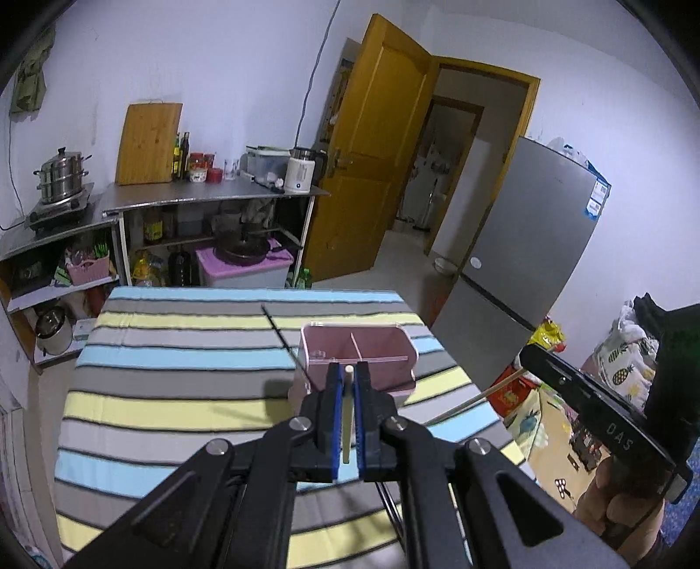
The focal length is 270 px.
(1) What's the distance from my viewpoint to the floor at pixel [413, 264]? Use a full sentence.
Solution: Relative to the camera, the floor at pixel [413, 264] sits at a depth of 2.88 m.
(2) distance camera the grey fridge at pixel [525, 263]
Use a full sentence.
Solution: From the lens, the grey fridge at pixel [525, 263] is about 1.02 m away.
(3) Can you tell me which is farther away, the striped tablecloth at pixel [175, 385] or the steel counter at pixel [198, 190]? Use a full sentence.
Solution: Between the striped tablecloth at pixel [175, 385] and the steel counter at pixel [198, 190], the greater distance from the camera belongs to the steel counter.
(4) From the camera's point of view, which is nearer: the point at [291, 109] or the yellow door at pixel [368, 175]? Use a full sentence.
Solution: Of the point at [291, 109] and the yellow door at pixel [368, 175], the one in front from the camera's view is the point at [291, 109].
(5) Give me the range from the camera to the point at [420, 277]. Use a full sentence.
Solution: The estimated depth of the point at [420, 277] from the camera is 2.67 m.
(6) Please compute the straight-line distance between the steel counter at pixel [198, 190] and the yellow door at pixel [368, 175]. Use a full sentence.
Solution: A string stretched from the steel counter at pixel [198, 190] to the yellow door at pixel [368, 175] would measure 1.14 m.
